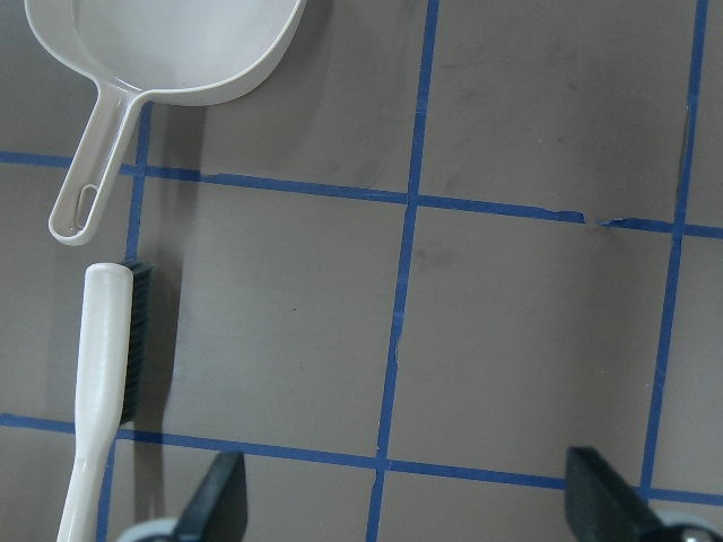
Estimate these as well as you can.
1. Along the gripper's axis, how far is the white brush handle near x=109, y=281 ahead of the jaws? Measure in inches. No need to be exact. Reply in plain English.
Along the tool axis, the white brush handle near x=109, y=281 sits beyond the tool tip by 10 inches.
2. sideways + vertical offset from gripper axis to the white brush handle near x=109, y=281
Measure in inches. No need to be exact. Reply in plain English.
Lining the jaws up with the white brush handle near x=109, y=281 requires a translation of 9 inches to the left and 1 inch up.
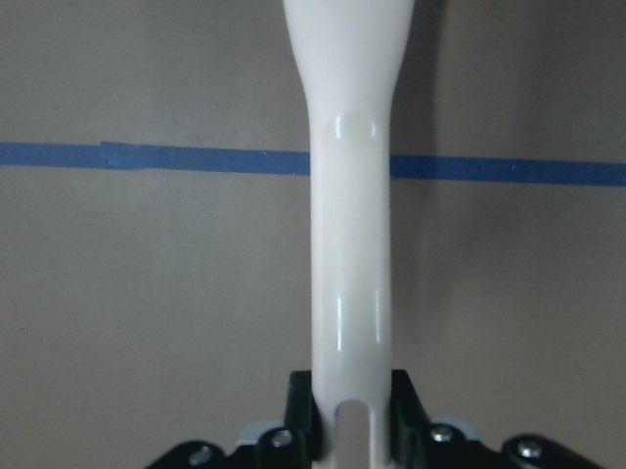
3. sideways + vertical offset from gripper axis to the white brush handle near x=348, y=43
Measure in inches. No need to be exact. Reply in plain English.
Lining the jaws up with the white brush handle near x=348, y=43 requires a translation of 0 inches to the left and 4 inches up.
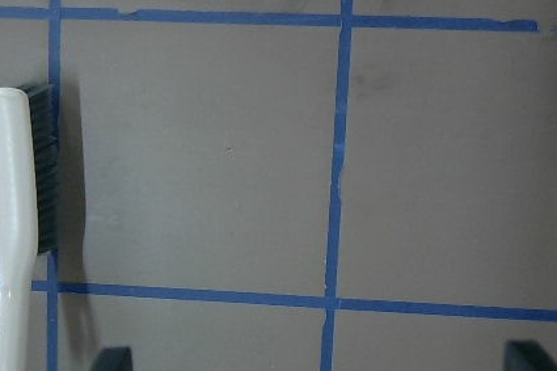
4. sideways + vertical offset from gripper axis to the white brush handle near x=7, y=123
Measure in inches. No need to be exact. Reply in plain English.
Lining the jaws up with the white brush handle near x=7, y=123 requires a translation of 9 inches to the left and 2 inches up.
